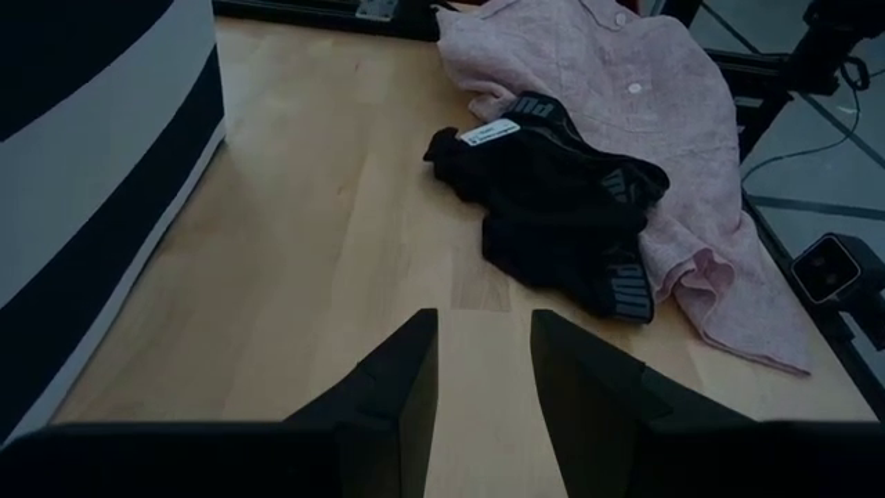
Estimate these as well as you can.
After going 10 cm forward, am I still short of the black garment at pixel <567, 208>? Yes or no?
yes
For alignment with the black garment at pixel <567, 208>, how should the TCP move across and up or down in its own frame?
right 84 mm, down 30 mm
